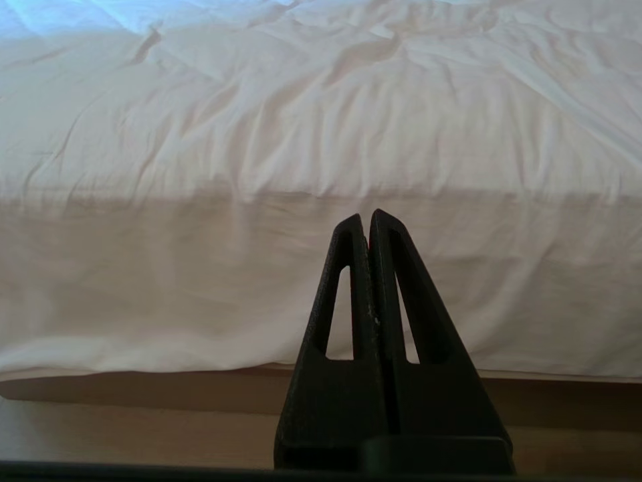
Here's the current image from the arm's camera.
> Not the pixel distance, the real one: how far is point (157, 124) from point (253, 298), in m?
0.181
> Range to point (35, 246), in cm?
41.1
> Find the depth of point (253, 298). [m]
0.421
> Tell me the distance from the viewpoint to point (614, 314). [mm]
391
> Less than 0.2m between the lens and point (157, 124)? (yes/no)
No
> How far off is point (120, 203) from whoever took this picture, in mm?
372
